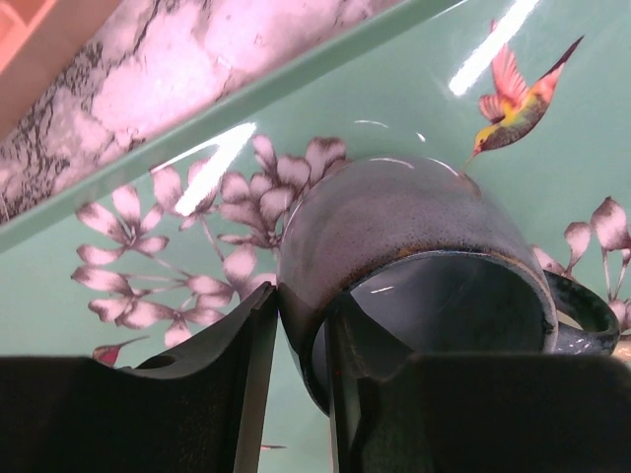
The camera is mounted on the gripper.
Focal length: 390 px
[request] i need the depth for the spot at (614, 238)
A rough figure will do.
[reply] 20 cm
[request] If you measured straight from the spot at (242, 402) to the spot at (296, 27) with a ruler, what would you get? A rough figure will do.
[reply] 14 cm
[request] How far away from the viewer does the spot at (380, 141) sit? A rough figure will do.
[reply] 17 cm
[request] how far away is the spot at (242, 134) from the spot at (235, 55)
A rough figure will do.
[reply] 3 cm
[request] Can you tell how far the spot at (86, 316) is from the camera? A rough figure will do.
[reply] 21 cm
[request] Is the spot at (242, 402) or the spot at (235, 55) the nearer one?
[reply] The spot at (242, 402)
